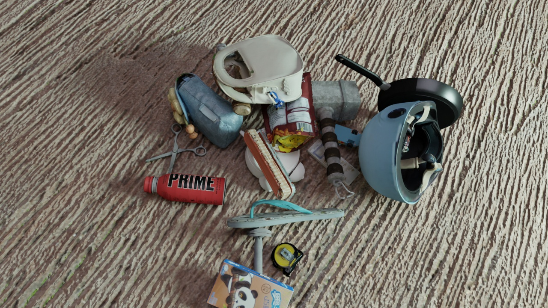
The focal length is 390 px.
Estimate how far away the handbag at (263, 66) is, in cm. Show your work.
Edges: (212, 70), (303, 70)
Real size parallel to the image plane: about 21.0 cm
Apparent size = 303 - 212 = 91 px
Depth = focal length * real size / apparent size = 390 * 21.0 / 91 = 90.0 cm
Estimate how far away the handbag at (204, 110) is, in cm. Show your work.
Edges: (175, 82), (238, 135)
Real size parallel to the image plane: about 19.7 cm
Apparent size = sqrt((238 - 175)^2 + (135 - 82)^2) = 82 px
Depth = focal length * real size / apparent size = 390 * 19.7 / 82 = 93.7 cm
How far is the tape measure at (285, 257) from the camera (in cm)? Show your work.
Edges: (292, 244), (277, 268)
Real size parallel to the image plane: about 6.1 cm
Apparent size = sqrt((292 - 277)^2 + (268 - 244)^2) = 28 px
Depth = focal length * real size / apparent size = 390 * 6.1 / 28 = 85.0 cm
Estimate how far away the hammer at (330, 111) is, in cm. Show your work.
Edges: (333, 80), (344, 198)
Real size parallel to the image plane: about 28.6 cm
Apparent size = sqrt((344 - 333)^2 + (198 - 80)^2) = 119 px
Depth = focal length * real size / apparent size = 390 * 28.6 / 119 = 93.7 cm
